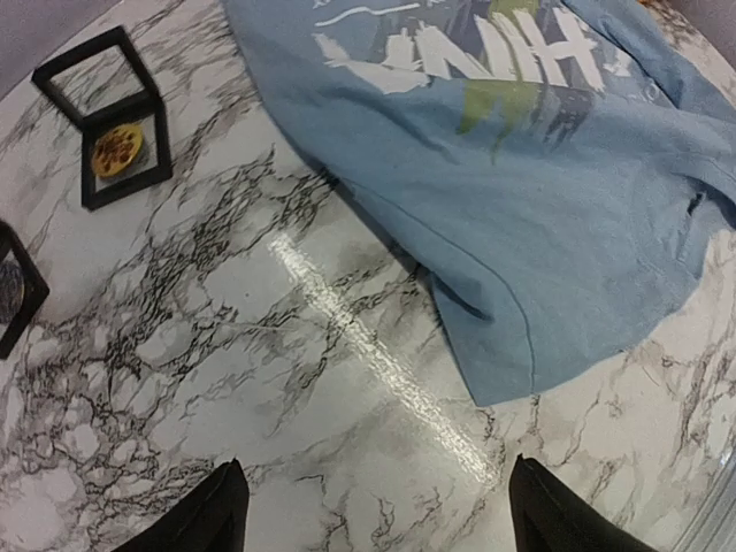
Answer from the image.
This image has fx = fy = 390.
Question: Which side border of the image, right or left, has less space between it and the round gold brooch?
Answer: left

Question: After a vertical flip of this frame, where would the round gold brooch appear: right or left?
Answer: left

